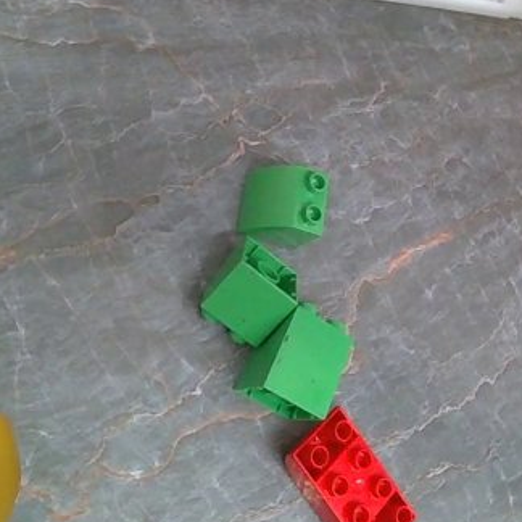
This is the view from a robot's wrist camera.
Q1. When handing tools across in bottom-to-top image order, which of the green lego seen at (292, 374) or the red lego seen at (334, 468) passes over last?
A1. the green lego

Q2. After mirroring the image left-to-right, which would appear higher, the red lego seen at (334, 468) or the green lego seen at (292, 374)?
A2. the green lego

